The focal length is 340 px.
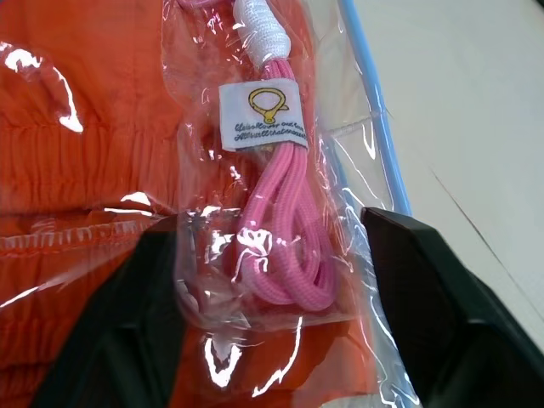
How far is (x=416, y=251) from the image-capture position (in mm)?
70

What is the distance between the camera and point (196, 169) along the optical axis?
10.2 centimetres

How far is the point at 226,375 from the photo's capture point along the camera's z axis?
8.3 cm

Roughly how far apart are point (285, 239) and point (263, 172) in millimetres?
21

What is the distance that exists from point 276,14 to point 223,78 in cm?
3.7

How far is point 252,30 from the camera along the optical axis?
0.117m

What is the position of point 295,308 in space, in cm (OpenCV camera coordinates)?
(0.7, 2.7, 8.7)

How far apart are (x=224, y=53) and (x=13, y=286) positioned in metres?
0.096

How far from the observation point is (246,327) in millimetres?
86

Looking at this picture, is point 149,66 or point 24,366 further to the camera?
point 149,66

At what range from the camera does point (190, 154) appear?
0.341 feet

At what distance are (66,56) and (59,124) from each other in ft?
0.079

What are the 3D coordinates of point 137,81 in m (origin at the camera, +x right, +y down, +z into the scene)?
(-0.043, -0.041, 0.111)

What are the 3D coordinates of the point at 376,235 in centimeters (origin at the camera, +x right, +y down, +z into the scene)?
(2.8, 0.8, 8.6)

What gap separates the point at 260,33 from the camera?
11.5 cm

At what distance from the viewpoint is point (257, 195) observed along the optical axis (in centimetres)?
9.0

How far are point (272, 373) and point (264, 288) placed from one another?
2.2 centimetres

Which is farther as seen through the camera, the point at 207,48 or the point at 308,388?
the point at 207,48

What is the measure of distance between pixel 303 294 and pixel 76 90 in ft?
0.296

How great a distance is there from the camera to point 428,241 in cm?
7.2
